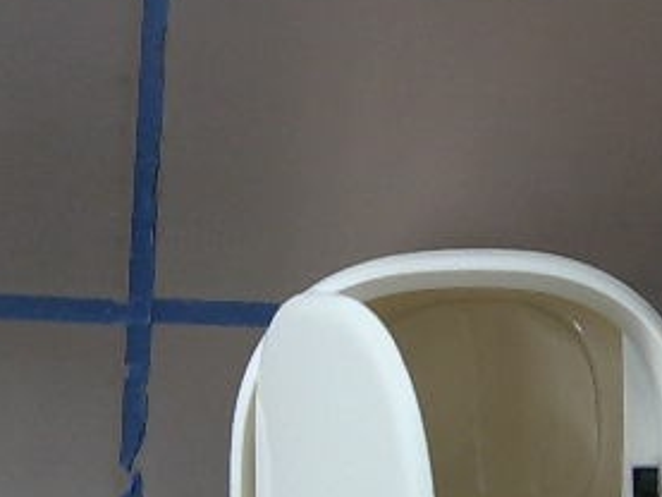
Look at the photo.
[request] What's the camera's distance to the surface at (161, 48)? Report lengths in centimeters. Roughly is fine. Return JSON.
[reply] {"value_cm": 45}
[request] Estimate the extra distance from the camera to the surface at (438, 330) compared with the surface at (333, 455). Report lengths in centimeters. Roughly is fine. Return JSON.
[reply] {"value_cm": 14}
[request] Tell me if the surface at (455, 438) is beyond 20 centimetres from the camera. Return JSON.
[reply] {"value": true}
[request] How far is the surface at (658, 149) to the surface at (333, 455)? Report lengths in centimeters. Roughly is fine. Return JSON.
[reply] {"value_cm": 21}
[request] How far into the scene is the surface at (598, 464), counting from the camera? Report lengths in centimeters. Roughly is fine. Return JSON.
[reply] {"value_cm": 40}
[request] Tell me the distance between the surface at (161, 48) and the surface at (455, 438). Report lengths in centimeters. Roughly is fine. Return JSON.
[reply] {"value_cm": 19}
